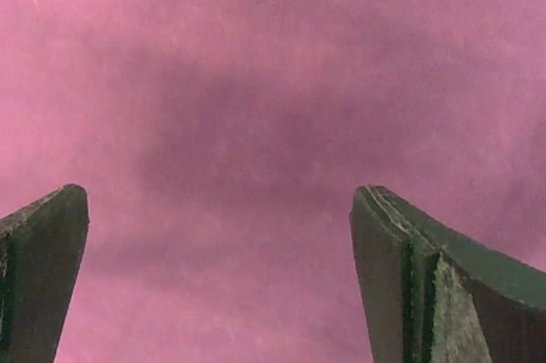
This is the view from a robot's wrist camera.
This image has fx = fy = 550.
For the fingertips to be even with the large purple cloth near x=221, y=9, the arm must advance 6.6 cm.
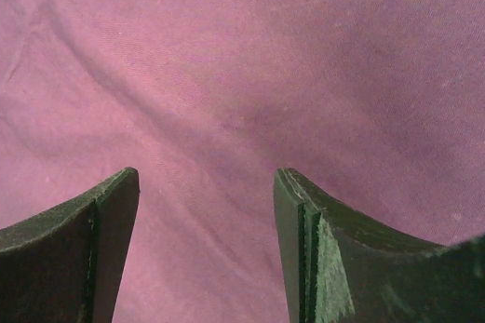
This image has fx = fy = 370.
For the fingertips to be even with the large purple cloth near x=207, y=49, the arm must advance 9.1 cm.
